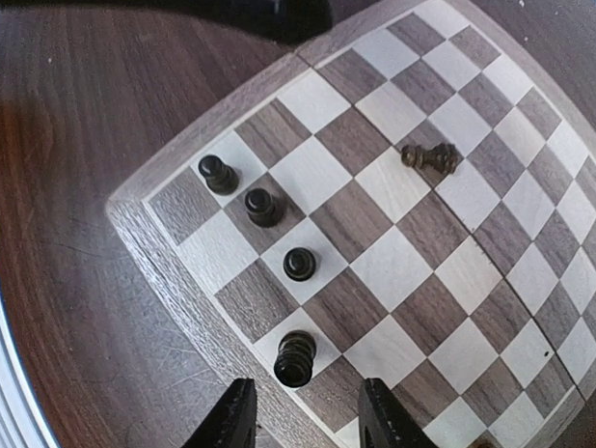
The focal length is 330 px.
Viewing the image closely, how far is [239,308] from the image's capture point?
152 millimetres

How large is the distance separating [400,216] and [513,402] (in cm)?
12.5

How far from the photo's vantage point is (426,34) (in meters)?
0.18

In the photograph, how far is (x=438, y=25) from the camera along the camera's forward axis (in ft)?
0.58

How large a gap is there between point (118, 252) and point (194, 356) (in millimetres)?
80

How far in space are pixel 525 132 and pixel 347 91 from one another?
0.11 meters

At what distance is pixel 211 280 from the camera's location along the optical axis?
0.15 m

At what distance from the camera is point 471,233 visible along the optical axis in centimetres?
15.3

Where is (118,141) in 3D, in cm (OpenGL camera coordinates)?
(-12.4, 5.6, -19.8)

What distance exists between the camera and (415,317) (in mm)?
147

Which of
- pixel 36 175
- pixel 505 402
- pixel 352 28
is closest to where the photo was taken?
pixel 505 402

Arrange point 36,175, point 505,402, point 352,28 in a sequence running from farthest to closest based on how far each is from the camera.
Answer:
point 36,175, point 352,28, point 505,402

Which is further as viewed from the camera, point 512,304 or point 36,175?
point 36,175

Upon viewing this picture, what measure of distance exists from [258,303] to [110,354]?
4.40 inches

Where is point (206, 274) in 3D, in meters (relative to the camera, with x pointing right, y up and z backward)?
(-0.045, -0.025, -0.156)

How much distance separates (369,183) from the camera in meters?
0.16

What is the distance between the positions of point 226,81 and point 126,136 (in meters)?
0.08

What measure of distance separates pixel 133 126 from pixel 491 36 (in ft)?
0.85

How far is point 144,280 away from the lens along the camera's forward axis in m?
0.18

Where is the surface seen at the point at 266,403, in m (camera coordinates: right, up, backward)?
(-0.015, -0.087, -0.144)

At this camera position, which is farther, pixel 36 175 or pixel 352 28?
pixel 36 175

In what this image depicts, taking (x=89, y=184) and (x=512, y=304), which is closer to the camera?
(x=512, y=304)

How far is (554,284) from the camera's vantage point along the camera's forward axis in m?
0.14
